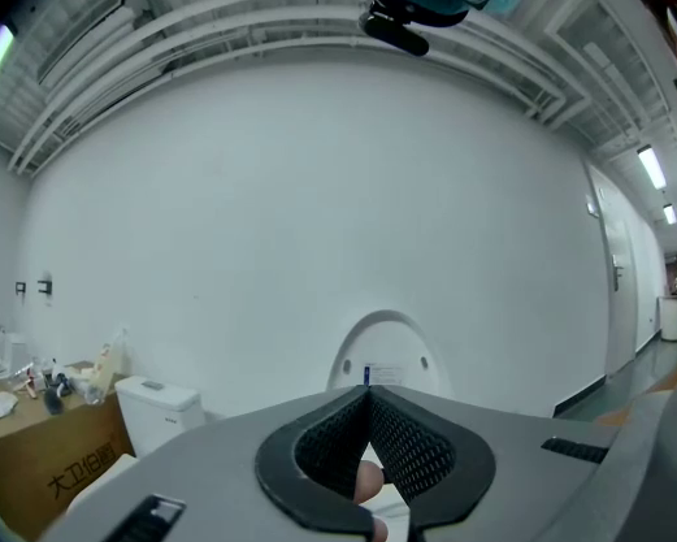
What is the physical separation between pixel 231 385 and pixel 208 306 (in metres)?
0.310

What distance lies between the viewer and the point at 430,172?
78.6 centimetres

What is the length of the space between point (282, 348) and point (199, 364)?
358mm

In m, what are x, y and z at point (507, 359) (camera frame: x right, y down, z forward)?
(0.743, 0.383, 0.635)

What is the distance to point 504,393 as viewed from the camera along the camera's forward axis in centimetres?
60.4

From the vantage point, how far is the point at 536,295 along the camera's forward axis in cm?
69.1

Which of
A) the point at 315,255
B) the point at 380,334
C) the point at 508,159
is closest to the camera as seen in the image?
the point at 380,334

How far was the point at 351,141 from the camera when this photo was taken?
808 millimetres

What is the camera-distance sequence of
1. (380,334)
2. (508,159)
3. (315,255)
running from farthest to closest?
(508,159), (315,255), (380,334)

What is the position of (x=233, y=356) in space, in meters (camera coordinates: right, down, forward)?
(-0.393, 0.306, 0.649)

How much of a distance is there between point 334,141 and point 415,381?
1.010 metres

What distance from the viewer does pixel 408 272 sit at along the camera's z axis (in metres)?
0.702

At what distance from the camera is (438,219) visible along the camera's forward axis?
745mm

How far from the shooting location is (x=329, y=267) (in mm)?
705

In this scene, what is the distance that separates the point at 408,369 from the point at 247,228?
0.773 meters

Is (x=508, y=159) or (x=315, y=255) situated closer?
(x=315, y=255)

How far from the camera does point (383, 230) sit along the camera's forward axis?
73.1 cm

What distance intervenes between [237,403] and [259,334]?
11.55 inches

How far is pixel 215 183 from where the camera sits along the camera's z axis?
0.771 m

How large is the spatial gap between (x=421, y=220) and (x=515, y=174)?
74.0 cm

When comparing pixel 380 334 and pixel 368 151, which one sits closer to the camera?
pixel 380 334

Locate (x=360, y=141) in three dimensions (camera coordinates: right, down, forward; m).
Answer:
(0.087, -0.587, 0.809)

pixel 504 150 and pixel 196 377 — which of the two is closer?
pixel 196 377
